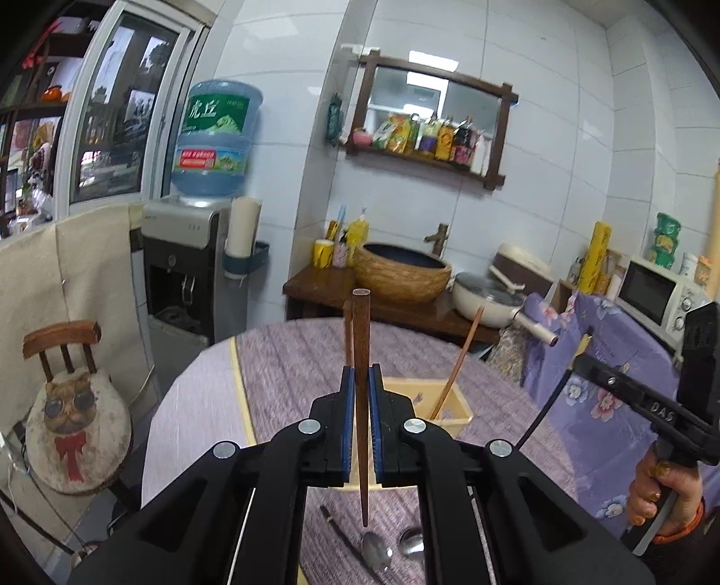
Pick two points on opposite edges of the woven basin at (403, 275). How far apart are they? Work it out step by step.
Actual span ≈ 34.5 cm
Opposite edges: (353, 261), (445, 286)
Span in the image = √((445 − 353)² + (286 − 261)²) = 95 px
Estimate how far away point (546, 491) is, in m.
0.045
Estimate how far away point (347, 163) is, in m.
1.176
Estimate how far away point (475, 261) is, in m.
1.264
